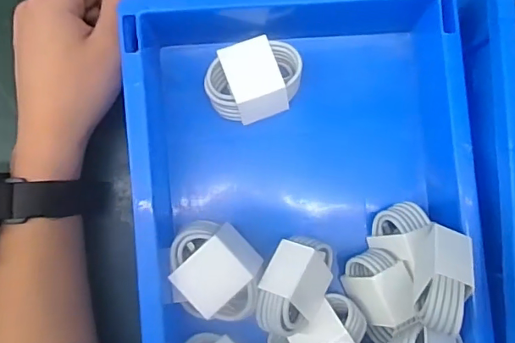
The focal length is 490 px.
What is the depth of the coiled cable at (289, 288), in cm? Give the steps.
Endpoints: (313, 245), (274, 334)
Actual size ≈ 6.3 cm
Size in pixels = √((313 − 274)² + (334 − 245)²) = 97 px
Depth = focal length × actual size ÷ size in pixels = 490 × 6.3 ÷ 97 = 31.8 cm
